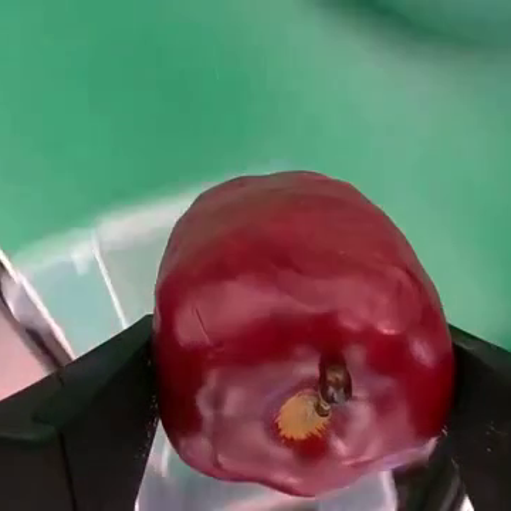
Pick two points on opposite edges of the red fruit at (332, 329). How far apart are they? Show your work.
Physical span: about 5.3 cm
Edge pixels: (153, 348), (443, 318)
Apparent span = sqrt((443 - 153)^2 + (348 - 318)^2) = 292 px
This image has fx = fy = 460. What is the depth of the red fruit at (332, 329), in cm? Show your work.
Depth = focal length * physical span / apparent span = 460 * 5.3 / 292 = 8.3 cm
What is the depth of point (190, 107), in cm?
23.5
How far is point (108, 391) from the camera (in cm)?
7.3
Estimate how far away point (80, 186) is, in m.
0.251
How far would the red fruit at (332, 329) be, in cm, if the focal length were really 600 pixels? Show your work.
Depth = focal length * physical span / apparent span = 600 * 5.3 / 292 = 10.9 cm
